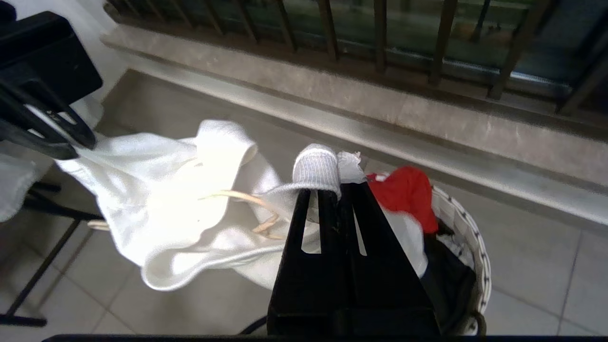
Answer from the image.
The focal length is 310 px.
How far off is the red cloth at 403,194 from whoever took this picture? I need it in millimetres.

Around 577 mm

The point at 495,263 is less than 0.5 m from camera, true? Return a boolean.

False

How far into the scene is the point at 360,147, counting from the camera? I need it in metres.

Around 1.016 m

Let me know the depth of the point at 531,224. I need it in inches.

Around 32.8 in

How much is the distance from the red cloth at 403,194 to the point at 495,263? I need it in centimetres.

Around 46.3 cm

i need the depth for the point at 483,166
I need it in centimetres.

Around 80.7 cm

